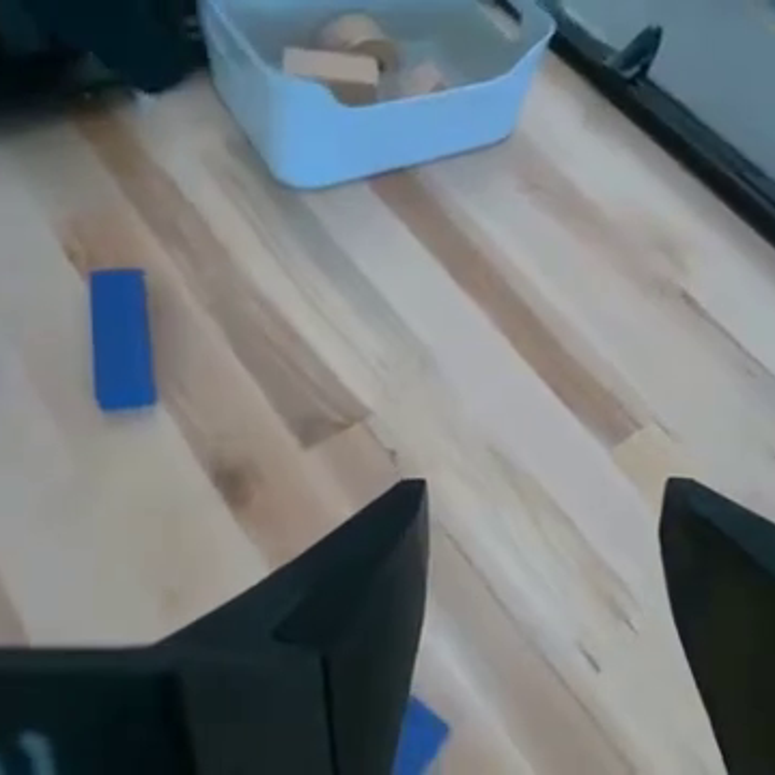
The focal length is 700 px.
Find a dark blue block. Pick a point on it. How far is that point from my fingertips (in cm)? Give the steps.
Where the fingertips would meet: pixel (546, 510), depth ≈ 10.9 cm
Dark blue block: pixel (123, 379), depth ≈ 32.1 cm
Forward = object depth - fingertip depth = 32.1 - 10.9 = 21.2 cm
Right of the fingertips ≈ -17.5 cm
Down from the fingertips ≈ -2.4 cm
Straight-line distance = √(forward² + right² + down²) = √(21.2² + (-17.5)² + (-2.4)²) = 27.6 cm
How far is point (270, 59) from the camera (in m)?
0.471
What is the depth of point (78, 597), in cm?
27.9
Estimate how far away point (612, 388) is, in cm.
40.2
